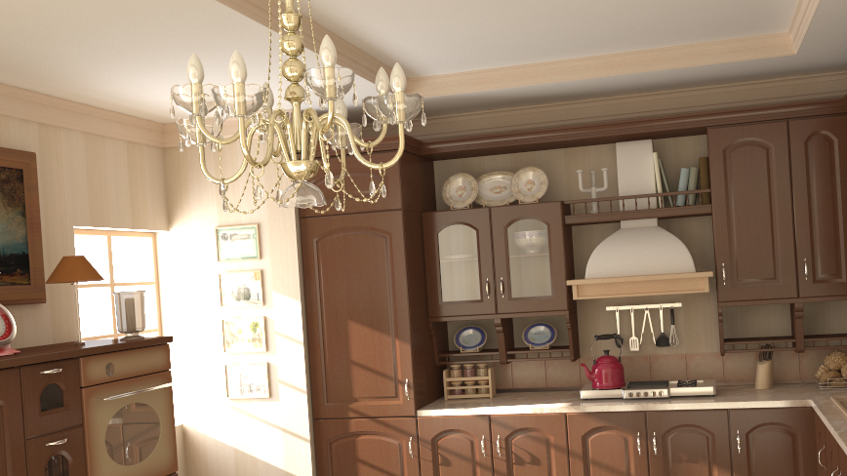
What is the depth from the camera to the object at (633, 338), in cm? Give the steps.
Opposite edges: (634, 308), (634, 351)
Physical span across the view ≈ 24.7 cm
Span in pixels = 351 - 308 = 43 px
Focal length ≈ 870 px
Distance = focal length × physical span / span in pixels = 870 × 24.7 / 43 = 499.7 cm
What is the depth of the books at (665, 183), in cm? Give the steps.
Opposite edges: (658, 154), (668, 205)
Physical span across the view ≈ 29.1 cm
Span in pixels = √((668 - 658)² + (205 - 154)²) = 52 px
Distance = focal length × physical span / span in pixels = 870 × 29.1 / 52 = 486.9 cm
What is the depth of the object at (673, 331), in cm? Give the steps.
Opposite edges: (670, 309), (677, 346)
Physical span across the view ≈ 21.1 cm
Span in pixels = √((677 - 670)² + (346 - 309)²) = 38 px
Distance = focal length × physical span / span in pixels = 870 × 21.1 / 38 = 483.1 cm
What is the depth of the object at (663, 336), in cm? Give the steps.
Opposite edges: (661, 308), (664, 346)
Physical span across the view ≈ 21.8 cm
Span in pixels = √((664 - 661)² + (346 - 308)²) = 38 px
Distance = focal length × physical span / span in pixels = 870 × 21.8 / 38 = 499.1 cm
